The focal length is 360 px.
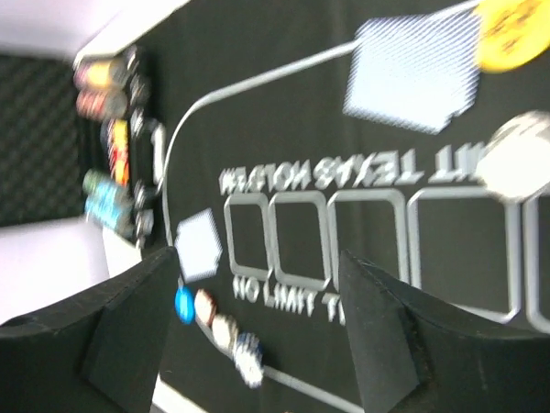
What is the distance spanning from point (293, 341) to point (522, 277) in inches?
9.54

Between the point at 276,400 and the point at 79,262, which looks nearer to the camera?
the point at 276,400

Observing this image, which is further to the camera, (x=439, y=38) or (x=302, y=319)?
(x=302, y=319)

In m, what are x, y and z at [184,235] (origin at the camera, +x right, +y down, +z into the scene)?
(-0.134, 0.043, 0.533)

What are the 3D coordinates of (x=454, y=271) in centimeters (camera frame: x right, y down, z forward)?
(13.7, 4.9, 27.6)

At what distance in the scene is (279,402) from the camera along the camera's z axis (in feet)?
1.448

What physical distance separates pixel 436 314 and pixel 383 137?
0.784 feet

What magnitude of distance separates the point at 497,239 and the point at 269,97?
0.810 ft

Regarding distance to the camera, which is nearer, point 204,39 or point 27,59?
point 204,39

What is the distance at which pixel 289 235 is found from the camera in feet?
1.279

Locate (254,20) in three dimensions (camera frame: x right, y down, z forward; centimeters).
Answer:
(-2.2, -19.5, 37.8)

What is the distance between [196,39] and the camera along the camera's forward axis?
17.65 inches

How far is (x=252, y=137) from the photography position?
1.332ft

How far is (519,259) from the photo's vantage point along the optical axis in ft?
0.806

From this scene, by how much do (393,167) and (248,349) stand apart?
0.275 meters

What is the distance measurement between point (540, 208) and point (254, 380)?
34.3 centimetres

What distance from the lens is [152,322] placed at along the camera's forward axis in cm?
11.0

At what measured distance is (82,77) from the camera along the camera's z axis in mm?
593

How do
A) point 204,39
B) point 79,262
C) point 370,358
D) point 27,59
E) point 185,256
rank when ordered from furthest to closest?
point 79,262, point 27,59, point 185,256, point 204,39, point 370,358

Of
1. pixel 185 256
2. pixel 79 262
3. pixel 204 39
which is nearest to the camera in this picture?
pixel 204 39

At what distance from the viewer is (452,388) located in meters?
0.061

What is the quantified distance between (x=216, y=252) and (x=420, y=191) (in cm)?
28.6

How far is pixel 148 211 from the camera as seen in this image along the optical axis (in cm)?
55.5
